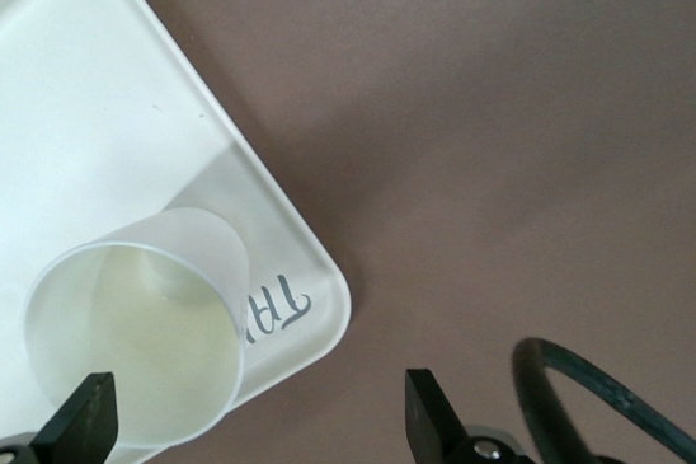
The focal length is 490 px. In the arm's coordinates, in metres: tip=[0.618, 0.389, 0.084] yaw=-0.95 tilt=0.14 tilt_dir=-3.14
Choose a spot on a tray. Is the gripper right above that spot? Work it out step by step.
Tray: pixel (53, 121)
Where the gripper would land: (282, 283)
Error right in the image ≈ -0.106 m
Error up in the image ≈ 0.079 m
Image right, in the arm's axes = (cos(yaw), sin(yaw)) = (cos(-0.95), sin(-0.95)) = (0.582, -0.813)
Image up, in the arm's axes = (-sin(yaw), cos(yaw)) = (0.813, 0.582)
Move = error right × image right + error up × image up = -0.106 × (0.582, -0.813) + 0.079 × (0.813, 0.582) = (0.003, 0.132) m
New position = tip + move = (0.618, 0.389) + (0.003, 0.132) = (0.621, 0.521) m
Length of the move = √(0.003² + 0.132²) = 0.132 m
Lined up (within 0.02 m)? 0.132 ≥ 0.02, so no
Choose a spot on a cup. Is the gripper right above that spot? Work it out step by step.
Cup: pixel (144, 304)
Where the gripper would land: (282, 283)
Error right in the image ≈ -0.062 m
Error up in the image ≈ -0.004 m
Image right, in the arm's axes = (cos(yaw), sin(yaw)) = (cos(-0.95), sin(-0.95)) = (0.582, -0.813)
Image up, in the arm's axes = (-sin(yaw), cos(yaw)) = (0.813, 0.582)
Move = error right × image right + error up × image up = -0.062 × (0.582, -0.813) + (-0.004) × (0.813, 0.582) = (-0.039, 0.048) m
New position = tip + move = (0.618, 0.389) + (-0.039, 0.048) = (0.579, 0.437) m
Length of the move = √((-0.039)² + 0.048²) = 0.062 m
Lined up (within 0.02 m)? 0.062 ≥ 0.02, so no
